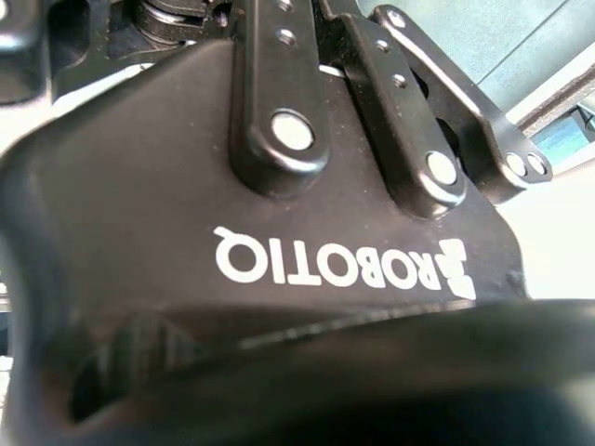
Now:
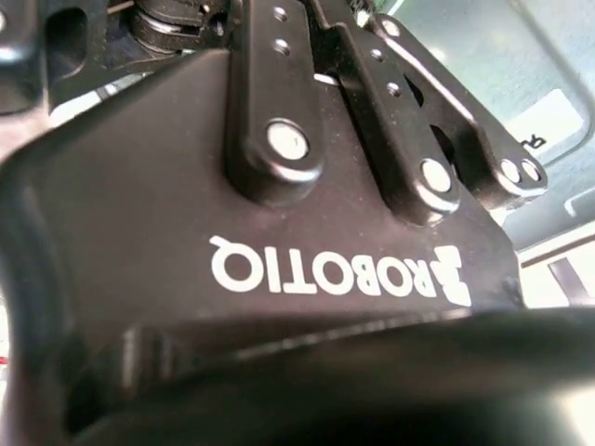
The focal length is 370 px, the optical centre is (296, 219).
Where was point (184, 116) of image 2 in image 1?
moved
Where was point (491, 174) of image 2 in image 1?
moved
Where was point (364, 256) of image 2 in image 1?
moved
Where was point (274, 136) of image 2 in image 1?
moved
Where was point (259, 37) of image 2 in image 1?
moved
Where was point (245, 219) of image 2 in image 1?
moved
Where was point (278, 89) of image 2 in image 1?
moved
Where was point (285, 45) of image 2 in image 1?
moved
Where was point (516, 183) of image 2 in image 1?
moved
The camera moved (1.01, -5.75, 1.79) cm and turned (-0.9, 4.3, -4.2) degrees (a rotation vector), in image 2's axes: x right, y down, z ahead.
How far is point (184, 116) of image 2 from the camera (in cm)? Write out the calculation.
Match in image 1: it moved, so can't triangulate
Estimated depth ≈ 6.4 cm
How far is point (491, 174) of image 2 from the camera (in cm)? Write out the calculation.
Match in image 1: it moved, so can't triangulate
Estimated depth ≈ 8.7 cm
